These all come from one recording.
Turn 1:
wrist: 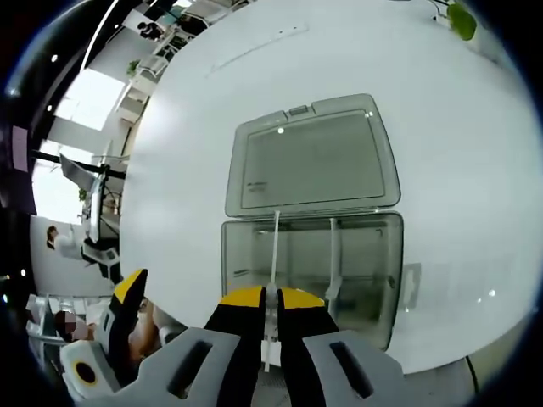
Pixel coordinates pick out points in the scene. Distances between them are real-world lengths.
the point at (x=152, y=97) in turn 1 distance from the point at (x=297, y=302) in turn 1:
943 mm
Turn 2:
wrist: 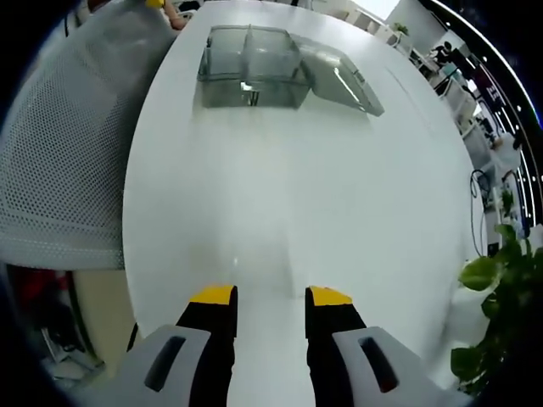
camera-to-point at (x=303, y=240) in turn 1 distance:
179 mm
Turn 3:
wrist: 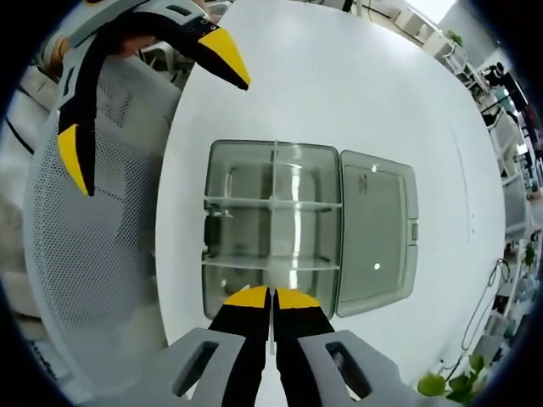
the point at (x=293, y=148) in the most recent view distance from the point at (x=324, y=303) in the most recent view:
145 mm
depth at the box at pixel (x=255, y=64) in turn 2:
157 mm
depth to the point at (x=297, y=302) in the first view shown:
90 mm
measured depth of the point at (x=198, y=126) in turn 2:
157 mm
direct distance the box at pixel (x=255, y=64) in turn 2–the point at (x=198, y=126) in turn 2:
100 mm
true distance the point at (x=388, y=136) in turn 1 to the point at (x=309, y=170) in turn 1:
98 mm
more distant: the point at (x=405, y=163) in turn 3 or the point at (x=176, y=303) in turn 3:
the point at (x=405, y=163) in turn 3
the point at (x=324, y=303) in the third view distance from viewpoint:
144 mm
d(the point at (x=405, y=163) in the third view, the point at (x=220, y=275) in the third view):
289 mm
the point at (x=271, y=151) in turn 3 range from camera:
163 mm
